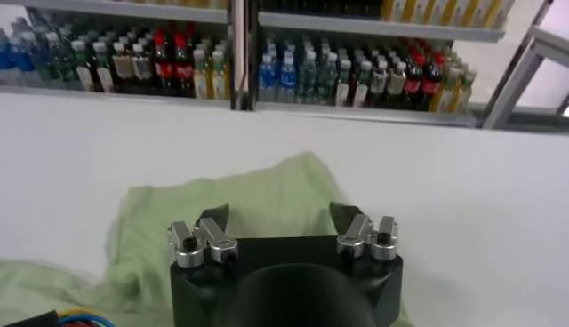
* **the surface at [18, 309] z distance from camera:** 0.160 m
* **the surface at [100, 142] range from camera:** 0.273 m
* **the surface at [516, 246] observed depth:** 0.224 m
* **farther from viewpoint the surface at [499, 59] vs the surface at [96, 200]:** the surface at [499, 59]
* **viewer distance to the surface at [29, 42]:** 1.040 m
